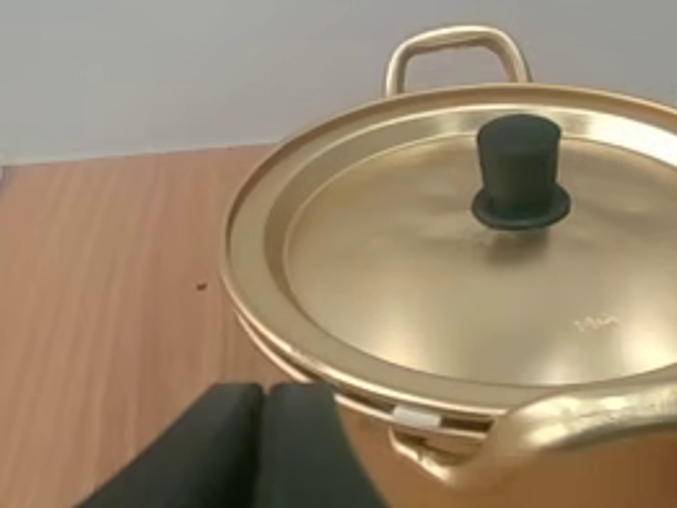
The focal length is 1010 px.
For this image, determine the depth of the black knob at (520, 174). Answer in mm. About 273 mm
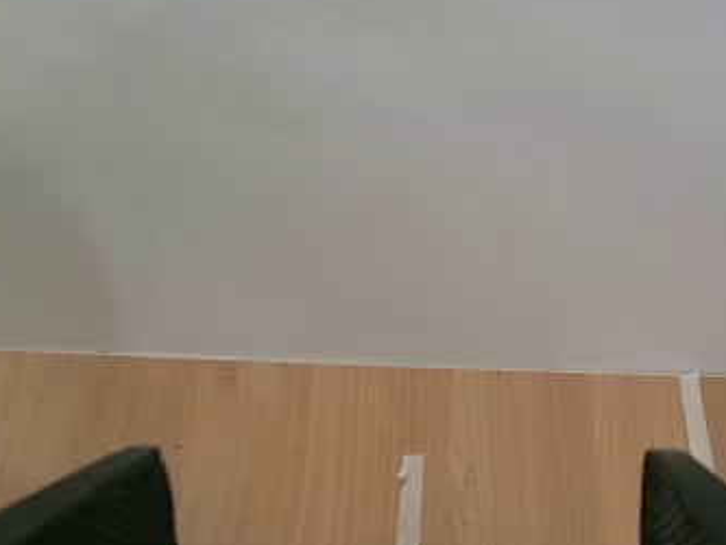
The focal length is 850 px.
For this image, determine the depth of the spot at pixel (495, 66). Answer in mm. About 338 mm
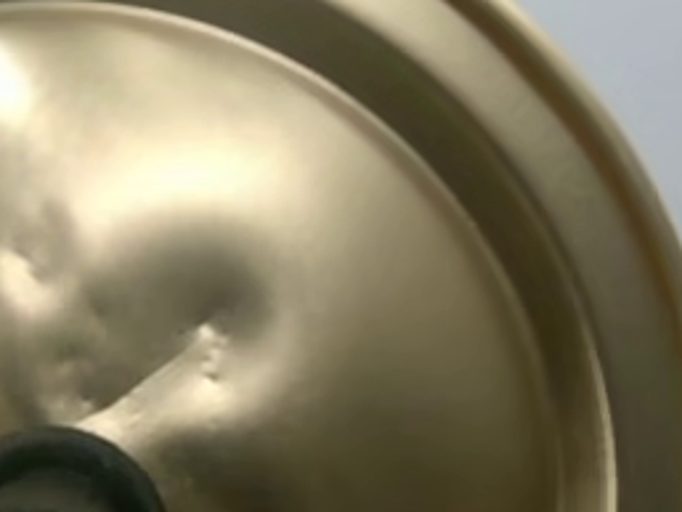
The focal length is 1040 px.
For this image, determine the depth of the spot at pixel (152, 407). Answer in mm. About 151 mm
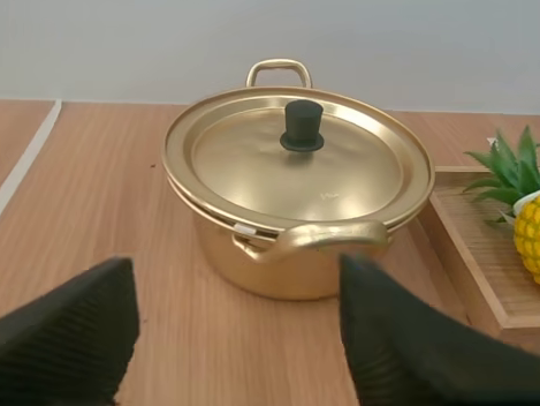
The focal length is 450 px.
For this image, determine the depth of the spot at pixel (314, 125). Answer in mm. About 269 mm
